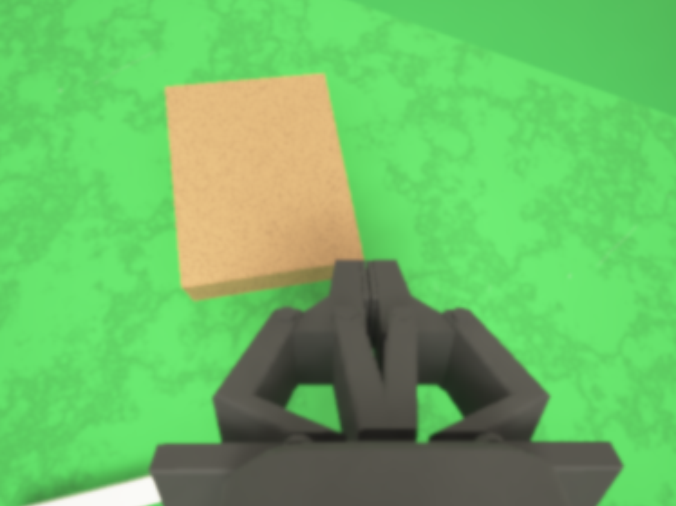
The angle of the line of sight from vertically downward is 19°.
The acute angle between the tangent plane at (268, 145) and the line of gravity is 90°.
